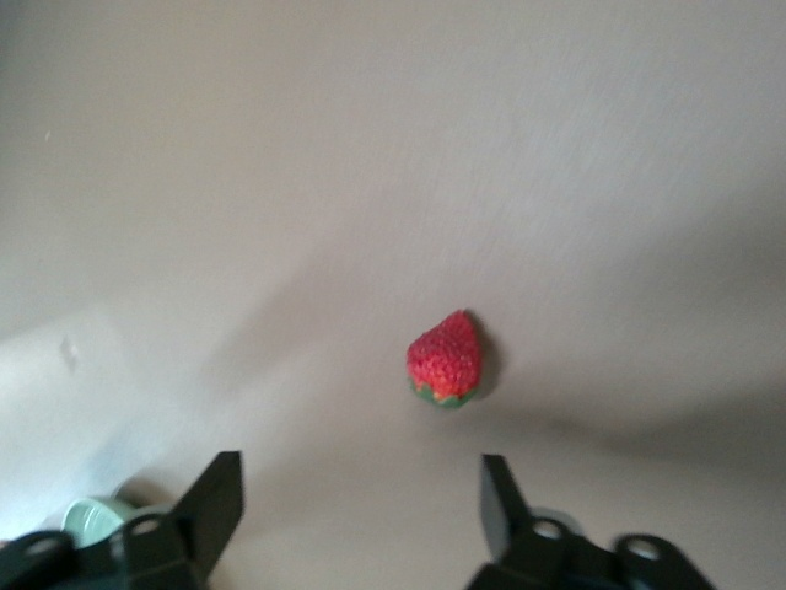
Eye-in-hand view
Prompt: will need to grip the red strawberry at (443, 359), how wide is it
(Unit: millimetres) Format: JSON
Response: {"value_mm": 33}

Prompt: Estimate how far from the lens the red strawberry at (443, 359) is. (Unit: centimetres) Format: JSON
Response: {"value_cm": 19.0}

